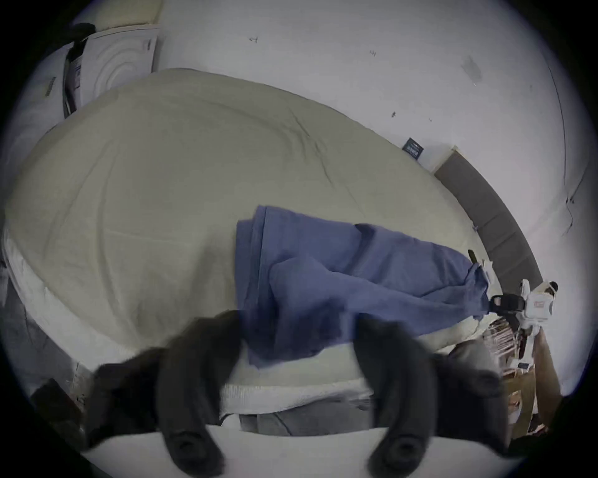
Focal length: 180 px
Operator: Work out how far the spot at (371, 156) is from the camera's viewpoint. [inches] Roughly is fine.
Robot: 20 in
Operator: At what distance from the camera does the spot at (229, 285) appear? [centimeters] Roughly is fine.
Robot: 15 cm
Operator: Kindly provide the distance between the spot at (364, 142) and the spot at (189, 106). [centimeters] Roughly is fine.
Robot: 60 cm
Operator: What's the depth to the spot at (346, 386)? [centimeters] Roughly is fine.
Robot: 15 cm
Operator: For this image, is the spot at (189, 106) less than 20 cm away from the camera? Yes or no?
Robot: no
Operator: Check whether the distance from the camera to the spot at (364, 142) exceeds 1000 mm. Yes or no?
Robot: no
